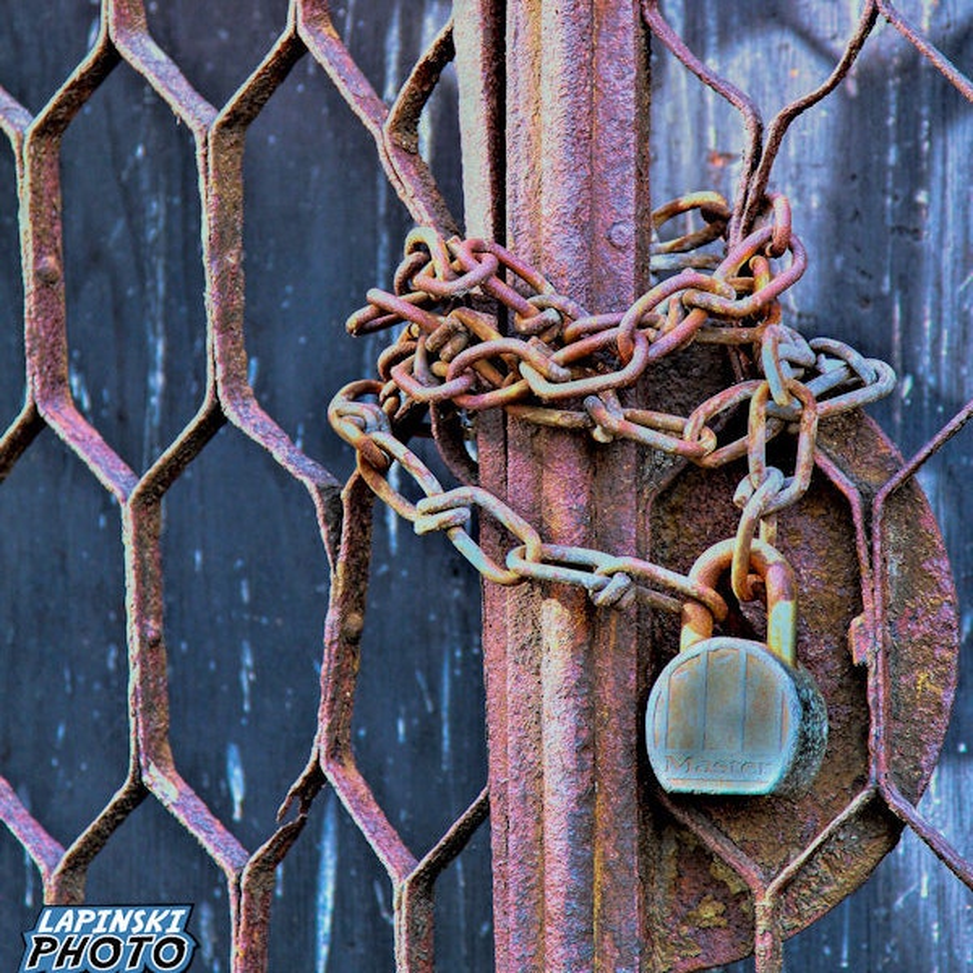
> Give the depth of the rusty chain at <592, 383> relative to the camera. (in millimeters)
From the viewpoint of this photo, the rusty chain at <592, 383> is 832 mm away.
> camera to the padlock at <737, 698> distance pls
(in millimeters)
The padlock at <737, 698> appears at a camera distance of 845 mm.
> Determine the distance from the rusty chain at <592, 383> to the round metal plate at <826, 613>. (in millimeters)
In the real scene, the rusty chain at <592, 383> and the round metal plate at <826, 613> are separated by 146 mm, point to point.
